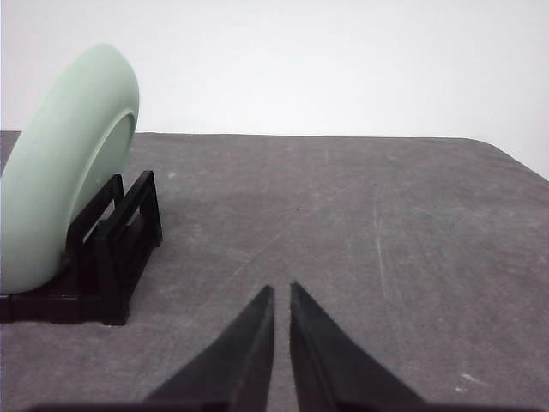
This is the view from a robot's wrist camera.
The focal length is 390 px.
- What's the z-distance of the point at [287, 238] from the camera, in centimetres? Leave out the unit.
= 41.2
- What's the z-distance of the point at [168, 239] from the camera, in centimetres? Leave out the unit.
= 40.1
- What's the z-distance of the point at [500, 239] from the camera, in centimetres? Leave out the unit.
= 42.5
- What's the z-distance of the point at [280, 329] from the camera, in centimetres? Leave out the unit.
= 29.7
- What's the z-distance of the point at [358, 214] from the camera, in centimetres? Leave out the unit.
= 46.5
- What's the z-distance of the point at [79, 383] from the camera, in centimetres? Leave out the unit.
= 25.0
